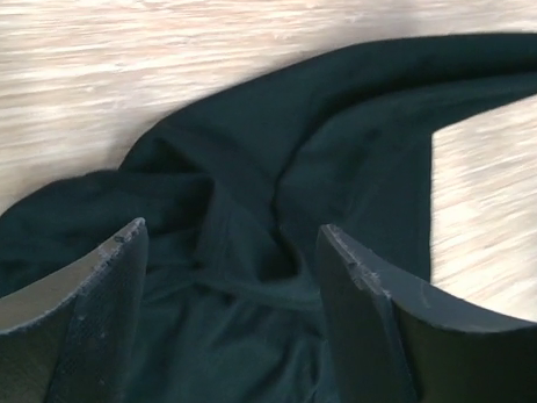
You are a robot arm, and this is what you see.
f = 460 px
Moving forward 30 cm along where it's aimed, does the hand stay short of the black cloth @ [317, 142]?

No.

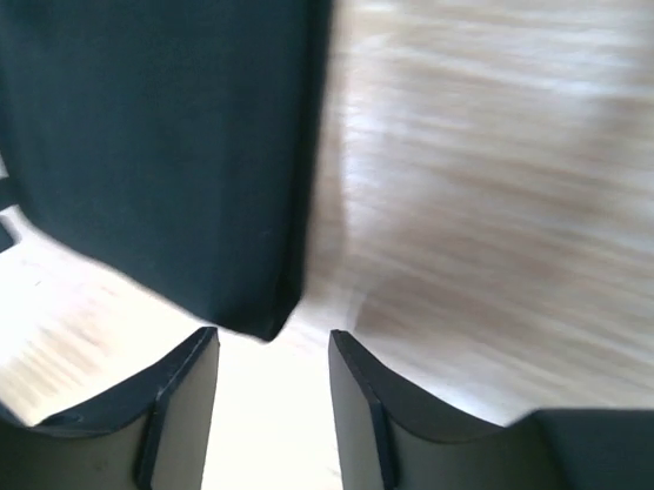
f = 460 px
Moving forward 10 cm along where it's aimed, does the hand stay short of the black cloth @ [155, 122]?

No.

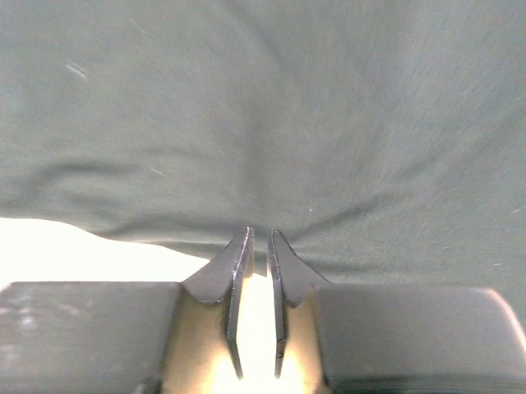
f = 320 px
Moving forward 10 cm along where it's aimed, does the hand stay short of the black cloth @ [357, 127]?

No.

